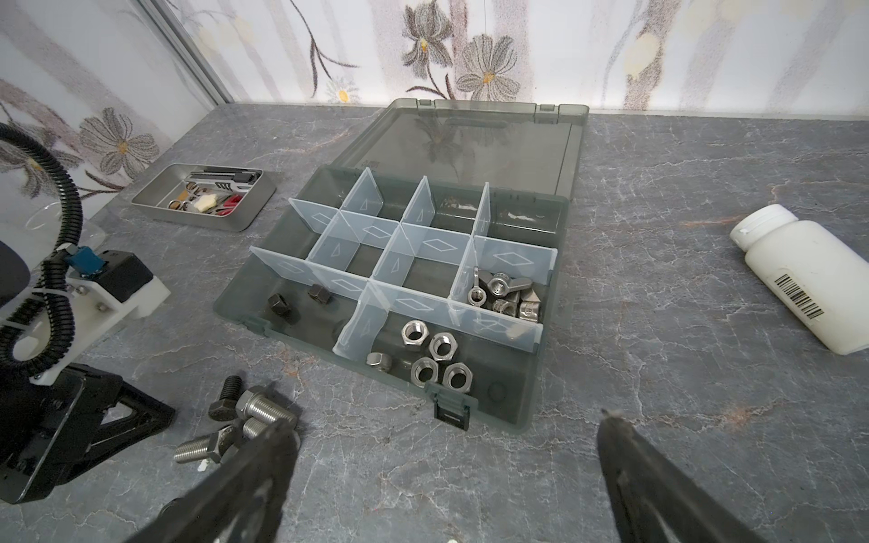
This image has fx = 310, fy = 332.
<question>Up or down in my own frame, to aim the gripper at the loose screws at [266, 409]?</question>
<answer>Down</answer>
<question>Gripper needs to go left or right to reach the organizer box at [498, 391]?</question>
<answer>Right</answer>
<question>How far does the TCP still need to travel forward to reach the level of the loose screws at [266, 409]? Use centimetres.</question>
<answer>About 11.9 cm</answer>
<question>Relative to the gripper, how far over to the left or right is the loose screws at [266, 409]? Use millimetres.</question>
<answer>Left by 152 mm</answer>
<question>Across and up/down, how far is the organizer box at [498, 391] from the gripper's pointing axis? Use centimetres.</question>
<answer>Right by 4.5 cm and down by 11.0 cm</answer>
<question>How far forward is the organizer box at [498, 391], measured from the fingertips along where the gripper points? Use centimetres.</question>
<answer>About 11.8 cm</answer>
